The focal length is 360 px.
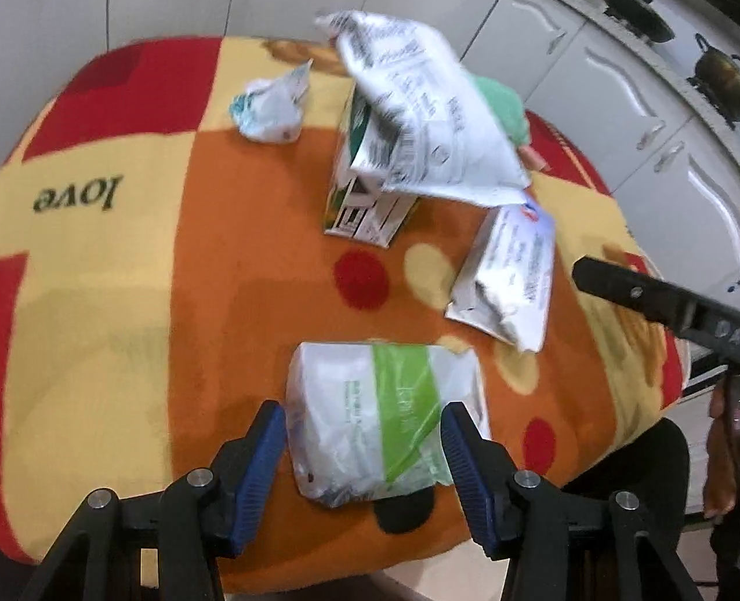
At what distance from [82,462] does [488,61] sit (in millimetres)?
1494

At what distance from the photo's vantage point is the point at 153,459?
10.3 cm

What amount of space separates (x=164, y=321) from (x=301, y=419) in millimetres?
70

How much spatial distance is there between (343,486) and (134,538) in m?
0.069

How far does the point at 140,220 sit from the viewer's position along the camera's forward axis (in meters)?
0.146

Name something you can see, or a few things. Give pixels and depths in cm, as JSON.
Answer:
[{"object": "crumpled wrapper", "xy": [272, 106], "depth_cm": 18.1}]

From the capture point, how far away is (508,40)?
0.958 metres

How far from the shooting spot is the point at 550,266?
0.198 metres

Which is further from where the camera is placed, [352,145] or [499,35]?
[499,35]

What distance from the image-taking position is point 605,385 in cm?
19.8

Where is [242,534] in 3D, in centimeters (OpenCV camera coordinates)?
(-2.9, 5.2, 6.4)

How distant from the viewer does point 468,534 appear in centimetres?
13.8

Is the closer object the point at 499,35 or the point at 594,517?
the point at 594,517

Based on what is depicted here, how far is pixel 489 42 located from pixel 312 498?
1506 mm

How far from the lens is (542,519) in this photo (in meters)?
0.059

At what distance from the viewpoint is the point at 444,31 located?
1.093 m

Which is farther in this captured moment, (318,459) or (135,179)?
(135,179)

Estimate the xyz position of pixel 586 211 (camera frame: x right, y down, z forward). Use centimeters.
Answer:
(21.5, -9.2, 30.2)
